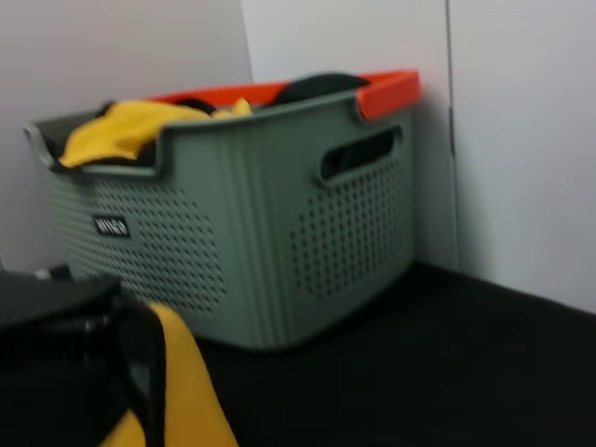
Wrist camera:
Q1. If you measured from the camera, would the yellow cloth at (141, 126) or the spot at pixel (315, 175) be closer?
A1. spot at pixel (315, 175)

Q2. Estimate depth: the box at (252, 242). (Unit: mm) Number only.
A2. 414

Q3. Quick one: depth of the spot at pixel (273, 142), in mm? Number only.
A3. 394

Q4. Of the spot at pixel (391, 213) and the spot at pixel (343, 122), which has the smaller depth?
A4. spot at pixel (343, 122)

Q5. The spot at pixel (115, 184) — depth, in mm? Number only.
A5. 474

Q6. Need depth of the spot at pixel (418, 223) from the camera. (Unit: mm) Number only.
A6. 573

